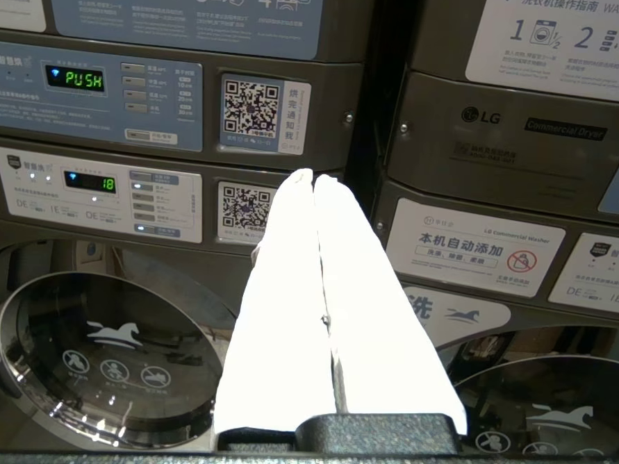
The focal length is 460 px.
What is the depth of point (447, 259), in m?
0.575
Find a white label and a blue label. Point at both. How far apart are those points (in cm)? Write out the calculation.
White label: pixel (457, 247), depth ≈ 56.4 cm
Blue label: pixel (226, 7), depth ≈ 46.4 cm
Offset across the image ≈ 37.0 cm
Depth offset = 56.4 - 46.4 = 10.0 cm
Distance = √(offset across the image² + depth offset²) = √(37.0² + 10.0²) = 38.3 cm
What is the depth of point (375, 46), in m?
0.509
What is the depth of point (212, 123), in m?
0.533
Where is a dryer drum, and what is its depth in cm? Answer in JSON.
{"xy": [112, 360], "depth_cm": 80.4}
